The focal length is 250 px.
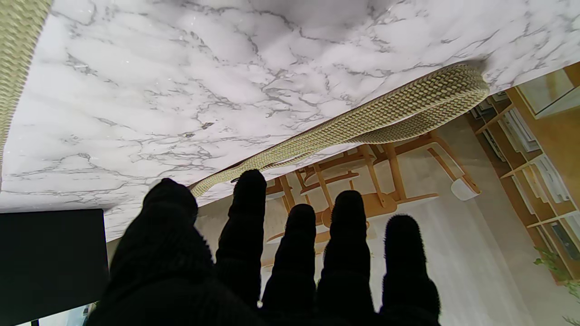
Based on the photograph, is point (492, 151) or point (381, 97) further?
point (492, 151)

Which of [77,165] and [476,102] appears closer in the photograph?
[77,165]

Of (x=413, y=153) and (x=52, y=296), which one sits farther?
(x=413, y=153)

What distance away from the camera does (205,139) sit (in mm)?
273

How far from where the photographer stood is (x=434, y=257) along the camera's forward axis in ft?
1.734

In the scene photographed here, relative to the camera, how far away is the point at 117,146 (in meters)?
0.238

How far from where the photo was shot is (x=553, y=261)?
472 millimetres

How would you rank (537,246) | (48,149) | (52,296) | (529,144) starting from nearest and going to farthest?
(48,149) → (52,296) → (537,246) → (529,144)

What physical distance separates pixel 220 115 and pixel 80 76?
0.106 meters

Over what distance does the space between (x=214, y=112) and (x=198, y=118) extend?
0.016m

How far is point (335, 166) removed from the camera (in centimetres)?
63.7

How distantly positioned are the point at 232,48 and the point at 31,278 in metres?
0.414

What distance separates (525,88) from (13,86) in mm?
851

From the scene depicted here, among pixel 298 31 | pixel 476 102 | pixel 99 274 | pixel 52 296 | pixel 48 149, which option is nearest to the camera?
pixel 298 31

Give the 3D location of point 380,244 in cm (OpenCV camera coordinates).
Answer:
(21.9, 16.3, 56.4)

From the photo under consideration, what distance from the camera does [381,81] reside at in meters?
0.246

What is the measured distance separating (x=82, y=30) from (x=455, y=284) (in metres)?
0.666

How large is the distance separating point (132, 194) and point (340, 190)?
1.467ft

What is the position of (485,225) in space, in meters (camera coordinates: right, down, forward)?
(0.425, 0.111, 0.520)

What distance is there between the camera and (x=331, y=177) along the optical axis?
0.635 m

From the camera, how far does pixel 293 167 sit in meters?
0.475

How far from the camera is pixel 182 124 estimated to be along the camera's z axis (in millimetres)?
230

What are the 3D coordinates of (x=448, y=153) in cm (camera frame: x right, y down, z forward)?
(38.4, -4.6, 57.8)
